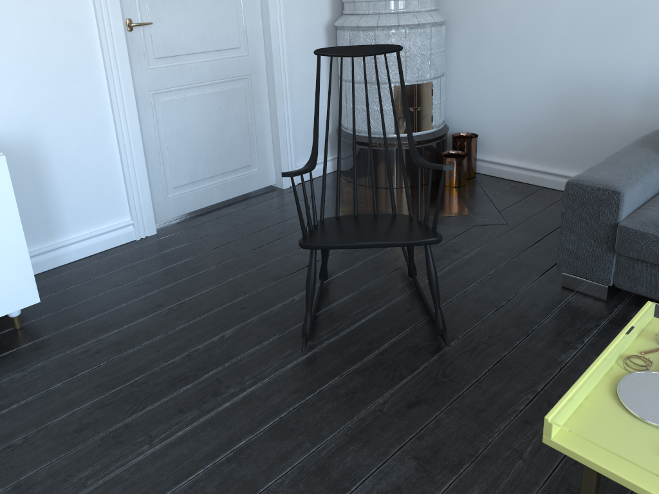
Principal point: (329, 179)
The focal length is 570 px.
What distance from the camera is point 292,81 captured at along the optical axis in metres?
3.68

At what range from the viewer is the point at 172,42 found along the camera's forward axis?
3.10m

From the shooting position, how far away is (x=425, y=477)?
151 centimetres

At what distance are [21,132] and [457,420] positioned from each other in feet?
7.31

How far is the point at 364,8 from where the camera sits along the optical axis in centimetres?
345

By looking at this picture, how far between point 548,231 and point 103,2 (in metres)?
2.50

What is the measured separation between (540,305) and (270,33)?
2.19 meters

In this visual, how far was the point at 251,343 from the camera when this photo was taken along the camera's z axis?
213 centimetres

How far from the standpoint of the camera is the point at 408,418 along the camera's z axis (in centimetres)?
172

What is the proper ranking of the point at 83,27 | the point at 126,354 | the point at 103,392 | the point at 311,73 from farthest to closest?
1. the point at 311,73
2. the point at 83,27
3. the point at 126,354
4. the point at 103,392

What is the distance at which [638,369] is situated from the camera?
396 inches

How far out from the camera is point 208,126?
3364 millimetres

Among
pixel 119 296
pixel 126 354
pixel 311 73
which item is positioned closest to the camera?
pixel 126 354

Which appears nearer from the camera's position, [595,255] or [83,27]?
[595,255]

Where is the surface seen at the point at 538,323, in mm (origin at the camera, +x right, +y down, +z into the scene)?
(796, 548, 2159)

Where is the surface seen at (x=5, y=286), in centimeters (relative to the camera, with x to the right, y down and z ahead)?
(-124, 41, 216)

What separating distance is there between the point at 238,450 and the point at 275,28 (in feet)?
8.22

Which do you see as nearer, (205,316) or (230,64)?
(205,316)

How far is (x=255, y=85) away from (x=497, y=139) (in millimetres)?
1614

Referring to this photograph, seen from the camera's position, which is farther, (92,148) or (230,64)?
(230,64)

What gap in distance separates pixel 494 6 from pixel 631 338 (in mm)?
9157

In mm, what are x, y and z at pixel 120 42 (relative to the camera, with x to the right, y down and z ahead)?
(-1042, -684, 2819)

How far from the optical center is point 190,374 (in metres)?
1.98
